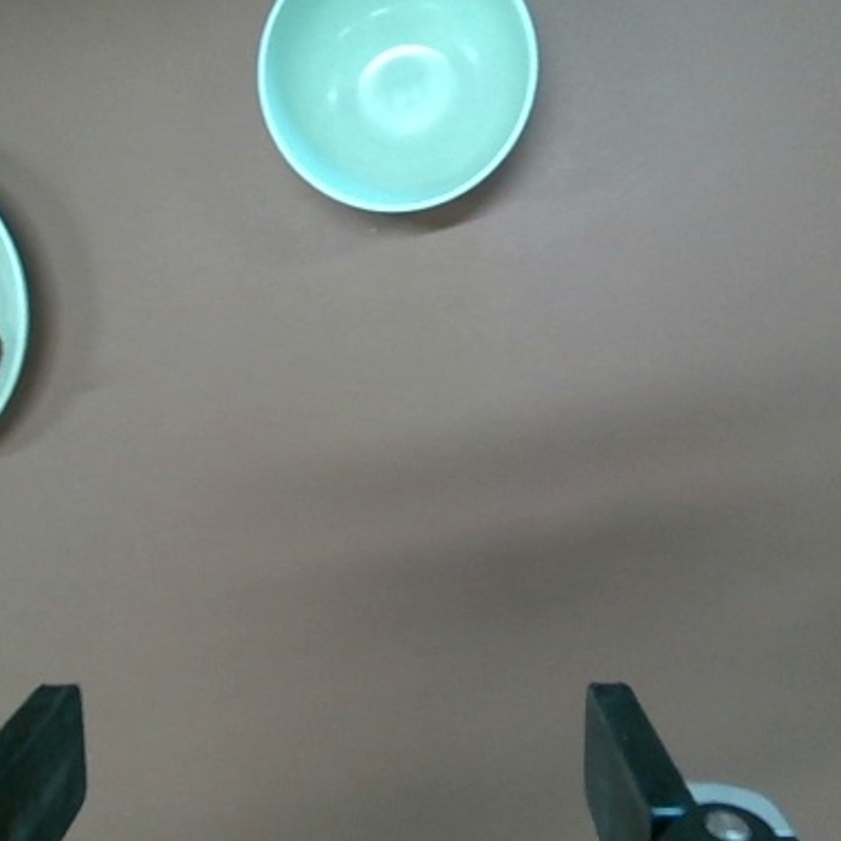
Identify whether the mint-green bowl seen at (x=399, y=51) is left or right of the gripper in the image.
right
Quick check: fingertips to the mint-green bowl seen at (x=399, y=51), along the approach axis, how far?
~29.8 centimetres
